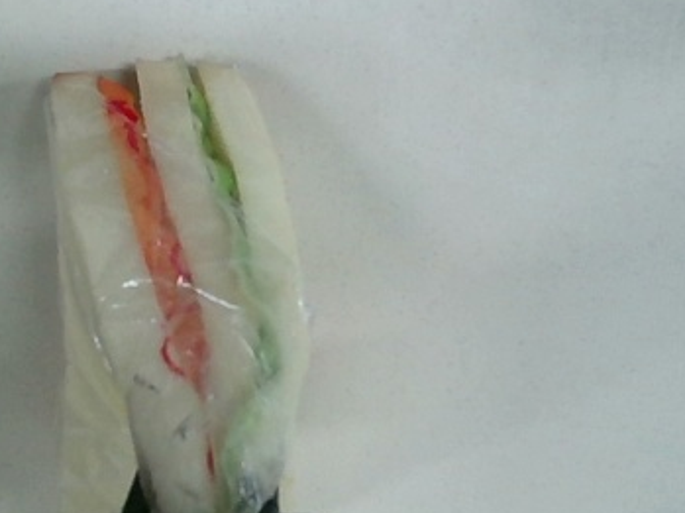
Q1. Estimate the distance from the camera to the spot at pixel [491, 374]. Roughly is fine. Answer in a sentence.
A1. The spot at pixel [491, 374] appears at a camera distance of 26 cm.

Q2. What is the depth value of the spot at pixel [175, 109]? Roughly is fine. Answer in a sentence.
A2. The distance between the lens and the spot at pixel [175, 109] is 16 cm.

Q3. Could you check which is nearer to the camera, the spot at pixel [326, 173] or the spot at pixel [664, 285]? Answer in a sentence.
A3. Of the spot at pixel [326, 173] and the spot at pixel [664, 285], the camera is closer to the spot at pixel [326, 173].

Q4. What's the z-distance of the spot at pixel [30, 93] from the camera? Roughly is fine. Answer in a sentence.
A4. From where the picture was taken, the spot at pixel [30, 93] is about 20 cm away.

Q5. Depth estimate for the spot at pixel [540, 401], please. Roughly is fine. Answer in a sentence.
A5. The depth of the spot at pixel [540, 401] is 26 cm.

